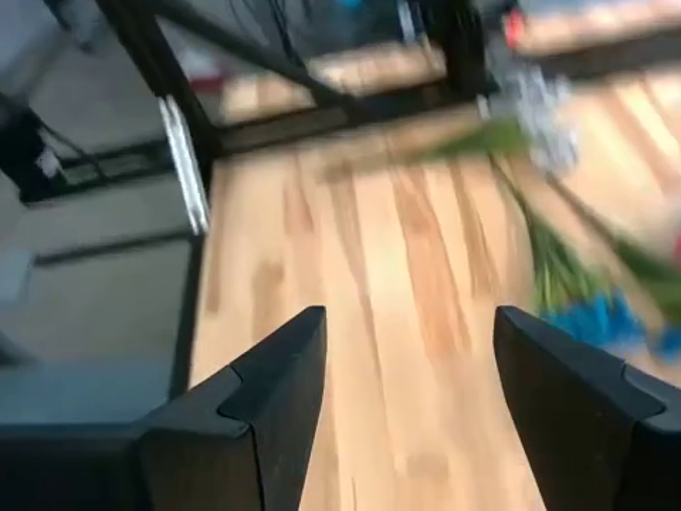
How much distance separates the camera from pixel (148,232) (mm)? 622mm
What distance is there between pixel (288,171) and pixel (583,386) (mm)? 574mm
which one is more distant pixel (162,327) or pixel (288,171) pixel (288,171)
